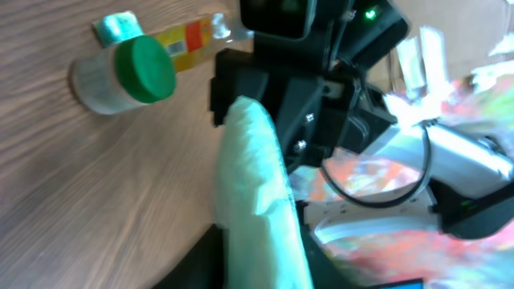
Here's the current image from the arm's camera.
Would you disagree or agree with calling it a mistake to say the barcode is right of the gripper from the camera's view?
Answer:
agree
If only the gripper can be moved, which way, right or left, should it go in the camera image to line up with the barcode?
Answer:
left
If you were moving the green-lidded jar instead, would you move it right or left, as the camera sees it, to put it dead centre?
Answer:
right
